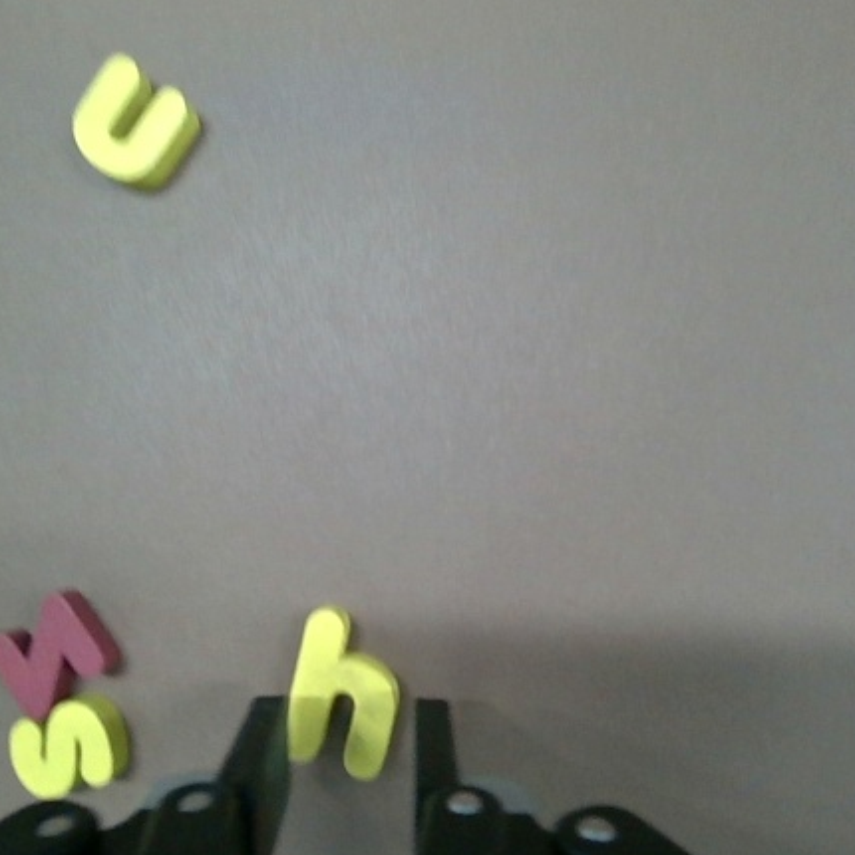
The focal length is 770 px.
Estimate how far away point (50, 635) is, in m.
0.175
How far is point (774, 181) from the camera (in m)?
0.166
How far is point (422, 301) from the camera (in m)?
0.175
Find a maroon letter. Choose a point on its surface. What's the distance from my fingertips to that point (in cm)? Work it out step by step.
Where the fingertips would meet: at (354, 746), depth ≈ 16.4 cm
Maroon letter: at (54, 649), depth ≈ 17.5 cm
Ahead = object depth - fingertip depth = 17.5 - 16.4 = 1.1 cm
Right of the fingertips ≈ -6.9 cm
Down from the fingertips ≈ -1.8 cm
Distance = √(ahead² + right² + down²) = √(1.1² + (-6.9)² + (-1.8)²) = 7.2 cm
